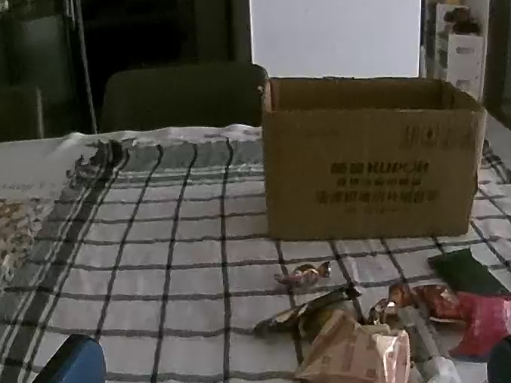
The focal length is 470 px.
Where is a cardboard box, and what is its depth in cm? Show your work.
Pixel: (362, 158)
Endpoints: (264, 159), (480, 159)
Size in the image = 480 - 264 = 216 px
Real size ≈ 22.5 cm
Distance = focal length * real size / size in the image = 470 * 22.5 / 216 = 49.0 cm
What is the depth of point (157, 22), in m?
1.641
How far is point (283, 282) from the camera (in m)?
0.429
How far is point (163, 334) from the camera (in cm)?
38.0
